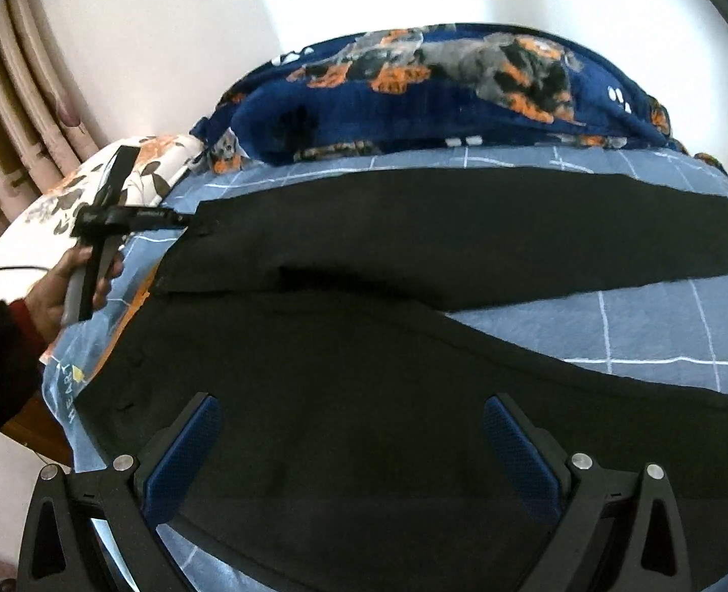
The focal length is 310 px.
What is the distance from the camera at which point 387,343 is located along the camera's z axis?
7.79 inches

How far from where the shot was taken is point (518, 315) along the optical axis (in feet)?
0.668

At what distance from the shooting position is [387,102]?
1.142 ft

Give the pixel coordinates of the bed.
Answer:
[657, 325]

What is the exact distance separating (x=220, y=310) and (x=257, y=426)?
0.367ft

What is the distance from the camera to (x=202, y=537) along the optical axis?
0.136 meters

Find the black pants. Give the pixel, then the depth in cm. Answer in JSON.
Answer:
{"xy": [354, 366], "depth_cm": 19.6}

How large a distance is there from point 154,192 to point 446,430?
26.09 inches

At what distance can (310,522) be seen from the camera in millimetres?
140

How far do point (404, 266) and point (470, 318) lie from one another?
0.062 metres

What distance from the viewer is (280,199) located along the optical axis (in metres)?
0.322

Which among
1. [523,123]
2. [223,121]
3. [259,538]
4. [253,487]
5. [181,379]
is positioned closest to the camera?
[259,538]

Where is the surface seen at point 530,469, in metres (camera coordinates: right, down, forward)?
(0.049, 0.049, 0.070)

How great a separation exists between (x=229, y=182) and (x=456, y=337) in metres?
0.459

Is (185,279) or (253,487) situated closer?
(253,487)

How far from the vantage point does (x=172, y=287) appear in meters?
0.283

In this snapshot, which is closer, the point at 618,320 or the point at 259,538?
the point at 259,538

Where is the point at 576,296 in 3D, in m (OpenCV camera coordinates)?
(0.165, 0.000, 0.199)

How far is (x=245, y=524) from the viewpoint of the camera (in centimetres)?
14.1
